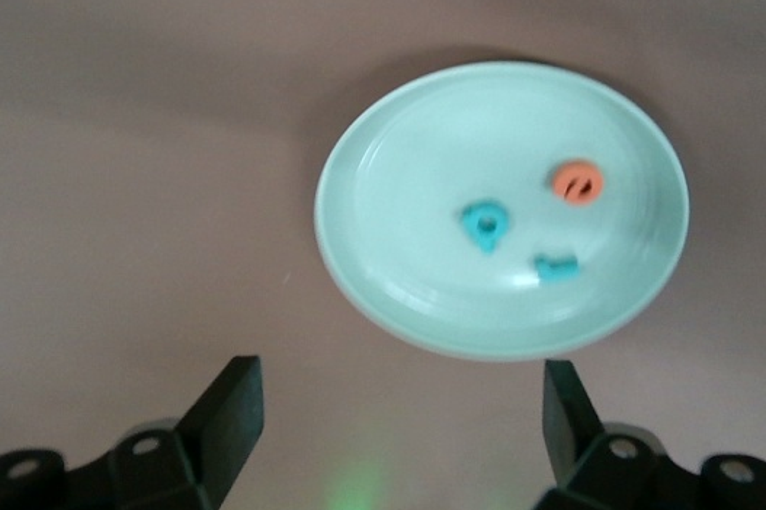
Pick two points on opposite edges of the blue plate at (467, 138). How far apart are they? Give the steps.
Physical size ≈ 19.5 cm
Opposite edges: (316, 211), (688, 211)
Apparent size = 688 - 316 = 372 px
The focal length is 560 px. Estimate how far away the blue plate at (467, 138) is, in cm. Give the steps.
Distance = focal length · physical size / apparent size = 560 · 19.5 / 372 = 29.4 cm
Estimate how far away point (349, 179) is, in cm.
30.7
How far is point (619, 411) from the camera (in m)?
0.415
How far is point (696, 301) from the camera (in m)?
0.352
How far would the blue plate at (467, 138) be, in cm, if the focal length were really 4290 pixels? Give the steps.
Distance = focal length · physical size / apparent size = 4290 · 19.5 / 372 = 224.9 cm
